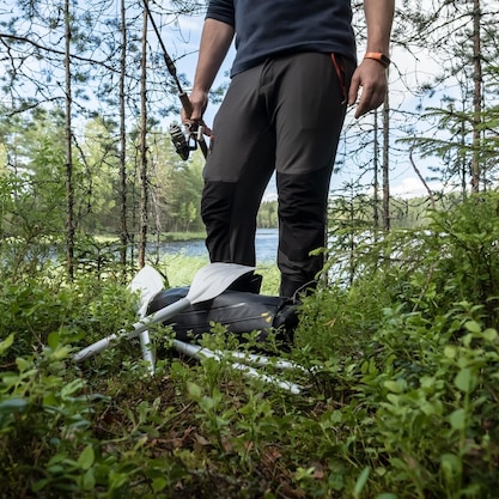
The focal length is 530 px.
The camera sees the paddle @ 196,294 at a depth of 1.7 metres.
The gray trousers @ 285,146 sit 1.8 metres from the camera.
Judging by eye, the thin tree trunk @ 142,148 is 4.9 metres from the camera.
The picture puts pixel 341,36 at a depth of 1.8 metres.
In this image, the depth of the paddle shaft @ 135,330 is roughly 1.4 metres.
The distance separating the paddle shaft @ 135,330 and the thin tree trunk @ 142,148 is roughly 3.7 metres.
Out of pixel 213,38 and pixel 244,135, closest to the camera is pixel 244,135.
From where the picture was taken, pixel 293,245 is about 1.8 metres away.
